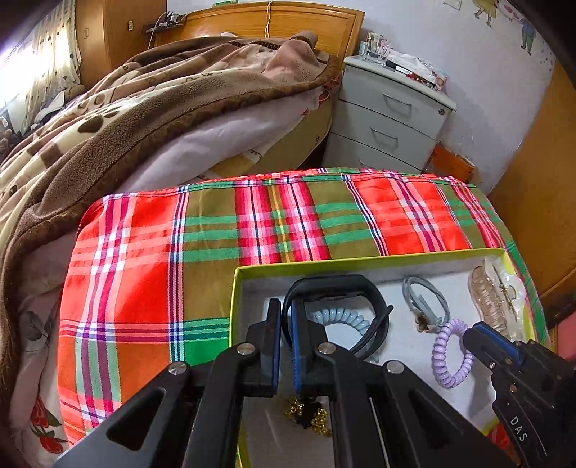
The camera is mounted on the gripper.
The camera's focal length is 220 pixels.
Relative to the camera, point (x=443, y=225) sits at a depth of 195 millimetres.
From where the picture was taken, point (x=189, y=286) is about 138 millimetres away.
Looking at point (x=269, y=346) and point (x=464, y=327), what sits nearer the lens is point (x=269, y=346).
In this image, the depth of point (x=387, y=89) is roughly 522 millimetres.
